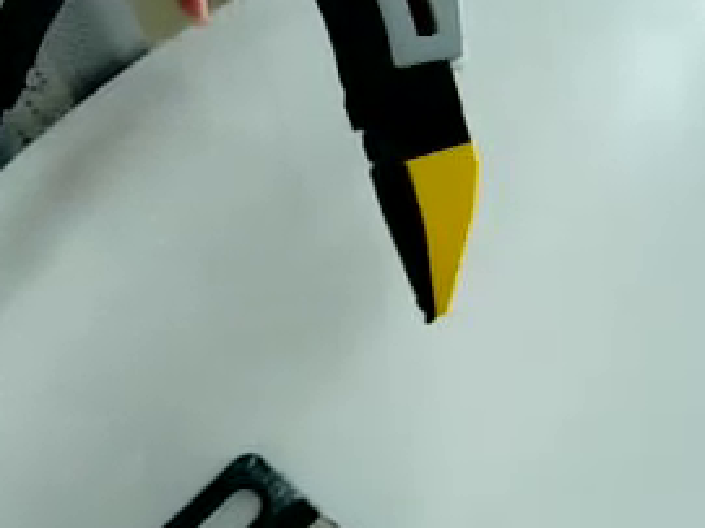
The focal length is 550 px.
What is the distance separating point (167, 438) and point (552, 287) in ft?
0.579

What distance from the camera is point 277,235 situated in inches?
8.73

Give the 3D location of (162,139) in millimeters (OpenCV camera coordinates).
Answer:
(-81, -57, 230)

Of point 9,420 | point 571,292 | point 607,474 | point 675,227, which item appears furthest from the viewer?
point 675,227

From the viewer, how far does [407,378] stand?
209 millimetres

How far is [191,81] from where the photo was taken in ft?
0.807

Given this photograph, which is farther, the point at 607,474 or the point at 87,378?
the point at 607,474

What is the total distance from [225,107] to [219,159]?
0.098ft

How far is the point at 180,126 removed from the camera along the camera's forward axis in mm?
234

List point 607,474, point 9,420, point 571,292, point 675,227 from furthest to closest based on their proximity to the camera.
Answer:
point 675,227 > point 571,292 > point 607,474 > point 9,420

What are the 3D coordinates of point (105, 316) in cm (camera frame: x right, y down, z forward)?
(-9.3, 1.8, 19.4)

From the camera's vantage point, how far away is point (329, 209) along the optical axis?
0.760ft

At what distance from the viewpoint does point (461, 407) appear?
0.210m

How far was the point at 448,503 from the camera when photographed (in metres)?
0.193

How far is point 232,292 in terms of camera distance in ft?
0.683

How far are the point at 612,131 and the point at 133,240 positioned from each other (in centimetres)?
26.7

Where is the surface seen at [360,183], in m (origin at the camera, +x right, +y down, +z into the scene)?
(0.004, -0.035, 0.240)

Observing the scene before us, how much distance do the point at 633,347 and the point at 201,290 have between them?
7.83 inches

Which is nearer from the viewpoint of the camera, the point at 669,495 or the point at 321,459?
the point at 321,459

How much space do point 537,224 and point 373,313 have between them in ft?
0.316

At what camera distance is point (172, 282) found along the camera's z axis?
205 mm

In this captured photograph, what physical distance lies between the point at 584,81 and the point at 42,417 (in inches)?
13.26
